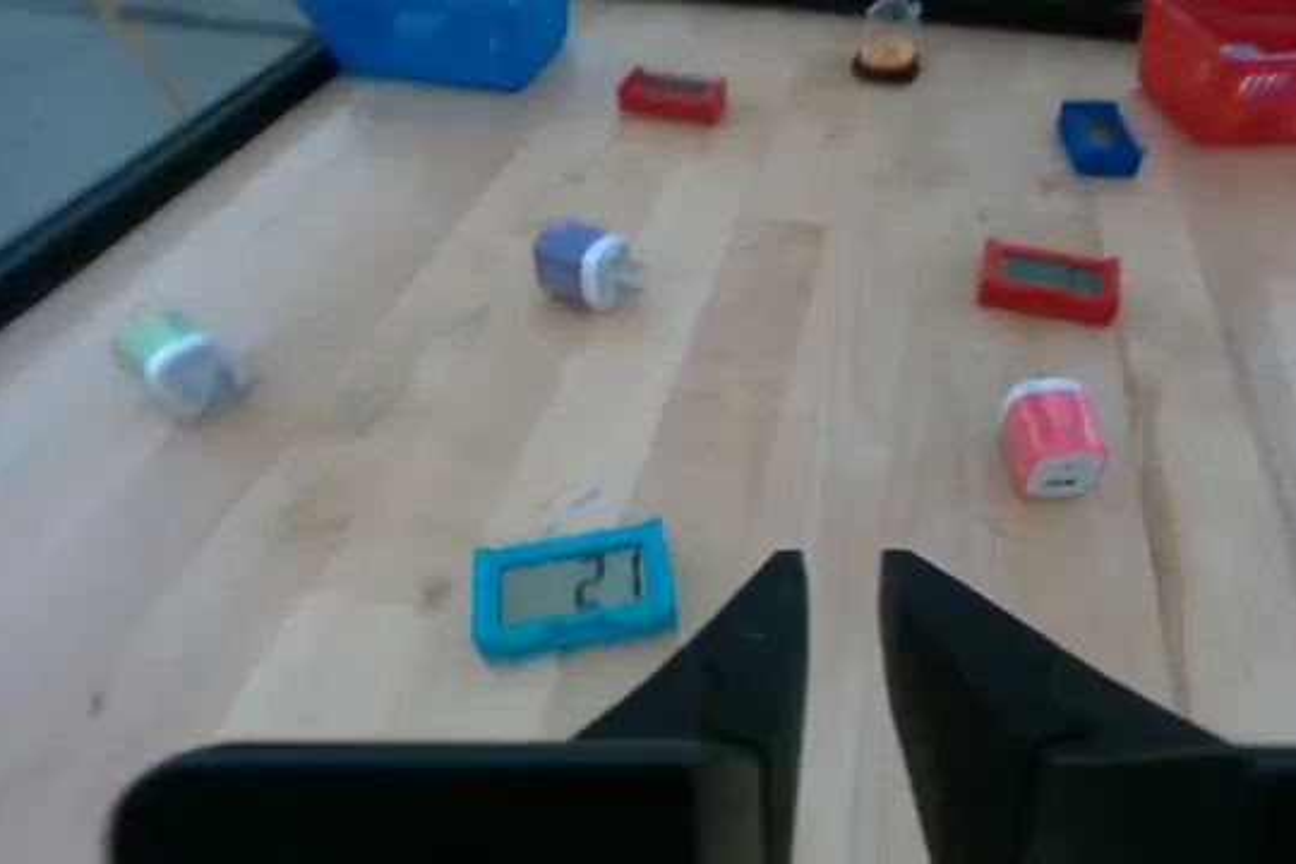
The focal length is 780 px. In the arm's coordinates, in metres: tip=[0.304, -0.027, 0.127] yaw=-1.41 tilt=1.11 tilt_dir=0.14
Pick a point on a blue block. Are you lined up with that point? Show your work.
Blue block: pixel (1102, 147)
Going straight down, the gripper lands at: (780, 861)
Gap right in the picture ≈ 0.181 m
Gap up in the picture ≈ 0.357 m
Picture right, in the arm's axes = (cos(yaw), sin(yaw)) = (cos(-1.41), sin(-1.41)) = (0.160, -0.987)
Picture up, in the arm's axes = (-sin(yaw), cos(yaw)) = (0.987, 0.160)
Move = gap right · picture right + gap up · picture up = 0.181 · (0.160, -0.987) + 0.357 · (0.987, 0.160) = (0.381, -0.122) m
New position = tip + move = (0.304, -0.027) + (0.381, -0.122) = (0.685, -0.149) m
Distance to move = √(0.381² + (-0.122)²) = 0.400 m
Lined up (within 0.02 m)? 0.400 ≥ 0.02, so no
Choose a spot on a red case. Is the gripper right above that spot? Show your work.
Red case: pixel (1028, 298)
Going straight down, the gripper lands at: (780, 861)
Gap right in the picture ≈ 0.114 m
Gap up in the picture ≈ 0.231 m
Picture right, in the arm's axes = (cos(yaw), sin(yaw)) = (cos(-1.41), sin(-1.41)) = (0.160, -0.987)
Picture up, in the arm's axes = (-sin(yaw), cos(yaw)) = (0.987, 0.160)
Move = gap right · picture right + gap up · picture up = 0.114 · (0.160, -0.987) + 0.231 · (0.987, 0.160) = (0.246, -0.076) m
New position = tip + move = (0.304, -0.027) + (0.246, -0.076) = (0.550, -0.103) m
Distance to move = √(0.246² + (-0.076)²) = 0.257 m
Lined up (within 0.02 m)? 0.257 ≥ 0.02, so no
